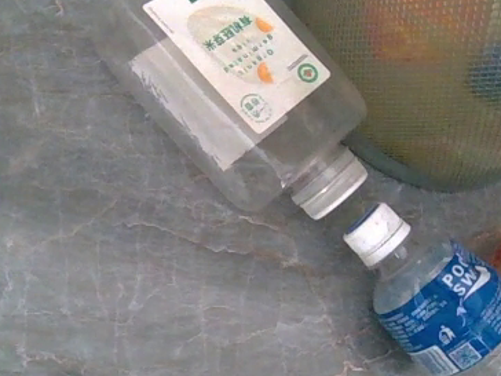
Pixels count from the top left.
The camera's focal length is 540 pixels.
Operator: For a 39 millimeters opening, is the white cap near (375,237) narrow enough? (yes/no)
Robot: Yes.
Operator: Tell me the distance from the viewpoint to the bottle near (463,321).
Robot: Approximately 267 millimeters.
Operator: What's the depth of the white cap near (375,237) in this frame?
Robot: Approximately 284 millimeters.
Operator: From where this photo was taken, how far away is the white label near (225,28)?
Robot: Approximately 278 millimeters.
